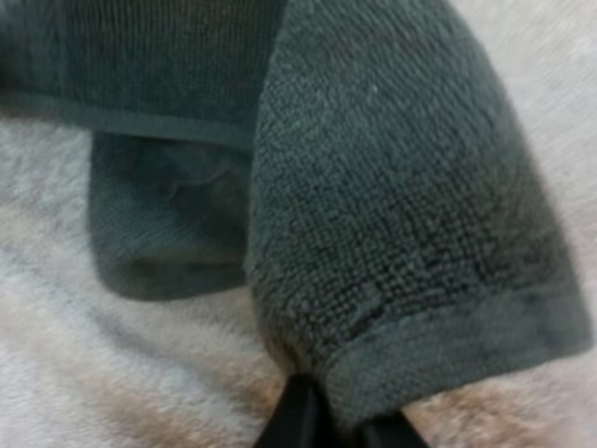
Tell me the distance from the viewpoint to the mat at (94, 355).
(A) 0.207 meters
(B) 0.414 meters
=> A
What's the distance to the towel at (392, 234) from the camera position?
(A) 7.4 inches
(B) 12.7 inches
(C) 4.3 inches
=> C
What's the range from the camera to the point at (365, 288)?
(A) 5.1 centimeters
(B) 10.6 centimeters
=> B
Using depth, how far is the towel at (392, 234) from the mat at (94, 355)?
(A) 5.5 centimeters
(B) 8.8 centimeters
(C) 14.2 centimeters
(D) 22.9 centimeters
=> C
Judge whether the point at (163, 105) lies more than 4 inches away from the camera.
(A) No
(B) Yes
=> B
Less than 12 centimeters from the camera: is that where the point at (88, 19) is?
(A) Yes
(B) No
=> B
